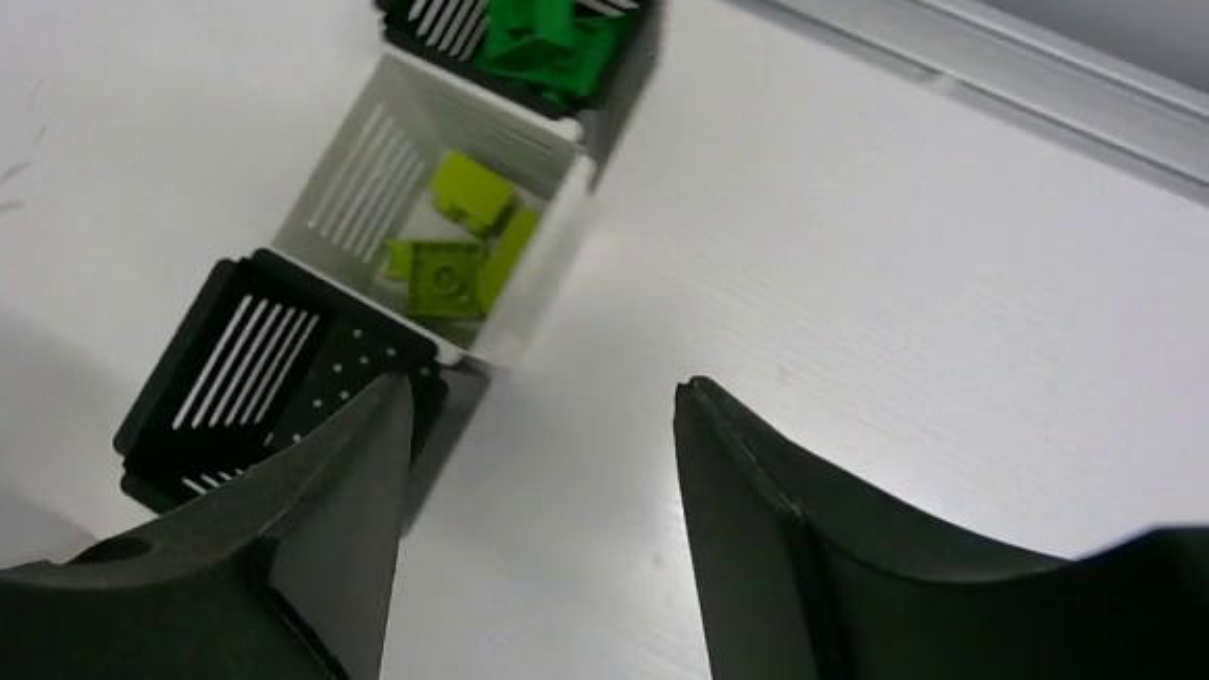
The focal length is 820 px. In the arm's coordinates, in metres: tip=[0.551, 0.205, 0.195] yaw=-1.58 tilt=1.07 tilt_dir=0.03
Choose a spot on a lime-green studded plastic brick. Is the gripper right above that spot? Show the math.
Lime-green studded plastic brick: at (470, 195)
Going straight down, the gripper lands at: (581, 424)
Offset right in the image ≈ -0.043 m
Offset up in the image ≈ 0.092 m
Image right, in the arm's axes = (cos(yaw), sin(yaw)) = (cos(-1.58), sin(-1.58)) = (-0.009, -1.000)
Image up, in the arm's axes = (-sin(yaw), cos(yaw)) = (1.000, -0.009)
Move = offset right * image right + offset up * image up = -0.043 * (-0.009, -1.000) + 0.092 * (1.000, -0.009) = (0.092, 0.042) m
Target = tip + move = (0.551, 0.205) + (0.092, 0.042) = (0.643, 0.247) m
Length of the move = sqrt(0.092^2 + 0.042^2) = 0.101 m
Lined up (within 0.02 m)? 0.101 >= 0.02, so no
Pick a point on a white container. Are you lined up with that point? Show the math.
White container: at (363, 199)
Going straight down, the gripper lands at: (581, 424)
Offset right in the image ≈ -0.079 m
Offset up in the image ≈ 0.082 m
Image right, in the arm's axes = (cos(yaw), sin(yaw)) = (cos(-1.58), sin(-1.58)) = (-0.009, -1.000)
Image up, in the arm's axes = (-sin(yaw), cos(yaw)) = (1.000, -0.009)
Move = offset right * image right + offset up * image up = -0.079 * (-0.009, -1.000) + 0.082 * (1.000, -0.009) = (0.083, 0.078) m
Target = tip + move = (0.551, 0.205) + (0.083, 0.078) = (0.634, 0.283) m
Length of the move = sqrt(0.083^2 + 0.078^2) = 0.114 m
Lined up (within 0.02 m)? 0.114 >= 0.02, so no
